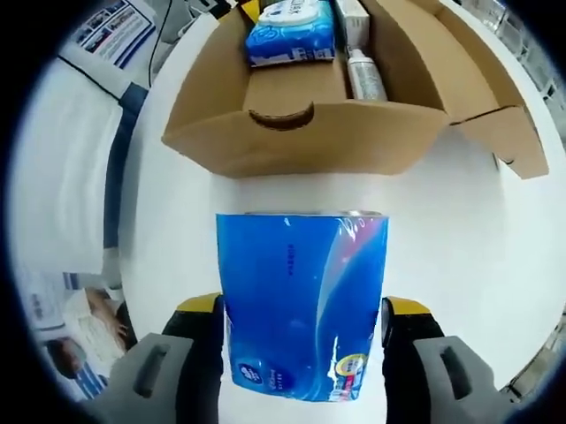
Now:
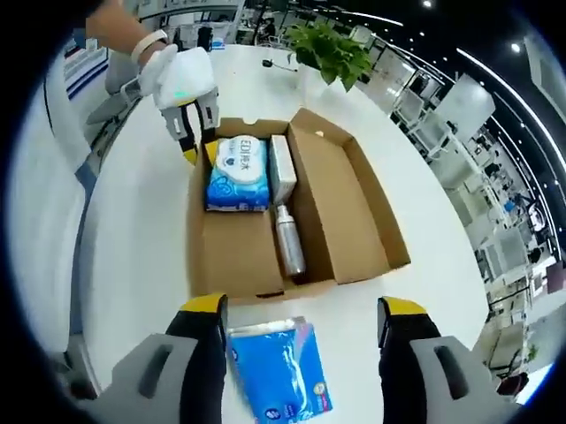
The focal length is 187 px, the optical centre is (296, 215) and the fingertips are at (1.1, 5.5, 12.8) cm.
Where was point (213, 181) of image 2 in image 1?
[253, 32]
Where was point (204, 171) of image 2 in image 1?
[245, 31]
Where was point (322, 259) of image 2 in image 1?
[419, 91]
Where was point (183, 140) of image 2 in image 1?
[214, 9]
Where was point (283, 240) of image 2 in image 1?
[356, 80]
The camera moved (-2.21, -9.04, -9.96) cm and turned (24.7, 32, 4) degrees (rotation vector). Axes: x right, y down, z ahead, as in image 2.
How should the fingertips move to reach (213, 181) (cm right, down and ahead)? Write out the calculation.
Same point in image 1: (253, 32)
Lens distortion: significant, but it mostly cancels in the depth
Corrected for the turn = (253, 32) rotated by (-24.7, -32, -4) degrees = (135, 125)
Shift in x = 135 - 213 = -78 px
Pixels from centre = 135 - 296 = -161 px
Depth = (focal length * move right - pixels from centre * move ahead) / shift = (187 * (-2.21) - (-161) * (-9.96)) / (-78) = (-413.27 - 1603.56) / (-78) = -2016.83 / (-78) = 25.9 cm
Right of the camera ~ -12.4 cm
Down from the camera ~ -5.1 cm
Offset = (right, down, depth) - fingertips = (-12.4, -5.1, 25.9) - (1.1, 5.5, 12.8) = (-13.5, -10.6, 13.1) cm
Between the fingers? no
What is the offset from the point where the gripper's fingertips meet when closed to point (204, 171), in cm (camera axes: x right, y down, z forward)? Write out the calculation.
Same point in image 1: (245, 31)
Lens distortion: significant, but it mostly cancels in the depth
Corrected for the turn = (245, 31) rotated by (-24.7, -32, -4) degrees = (125, 122)
Shift in x = 125 - 204 = -79 px
Pixels from centre = 125 - 296 = -171 px
Depth = (focal length * move right - pixels from centre * move ahead) / shift = (187 * (-2.21) - (-171) * (-9.96)) / (-79) = (-413.27 - 1703.16) / (-79) = -2116.43 / (-79) = 26.8 cm
Right of the camera ~ -14.7 cm
Down from the camera ~ -7.0 cm
Offset = (right, down, depth) - fingertips = (-14.7, -7.0, 26.8) - (1.1, 5.5, 12.8) = (-15.8, -12.5, 14.0) cm
Between the fingers? no
